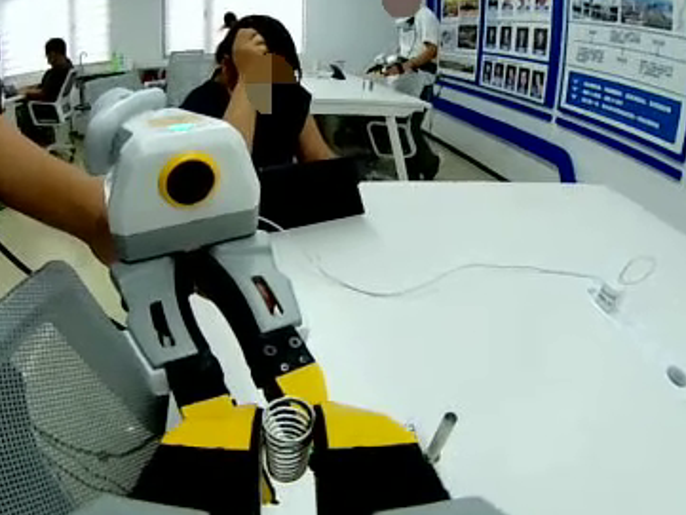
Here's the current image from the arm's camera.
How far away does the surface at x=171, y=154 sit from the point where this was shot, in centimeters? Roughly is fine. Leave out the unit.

15

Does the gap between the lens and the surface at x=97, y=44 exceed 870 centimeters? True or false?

False.

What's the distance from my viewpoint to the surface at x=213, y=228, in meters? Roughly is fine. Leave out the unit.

0.19

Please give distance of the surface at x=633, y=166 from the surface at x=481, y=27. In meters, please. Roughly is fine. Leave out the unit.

2.12

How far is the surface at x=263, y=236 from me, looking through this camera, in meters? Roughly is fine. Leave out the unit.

0.21

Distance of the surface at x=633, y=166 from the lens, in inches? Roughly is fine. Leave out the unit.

77

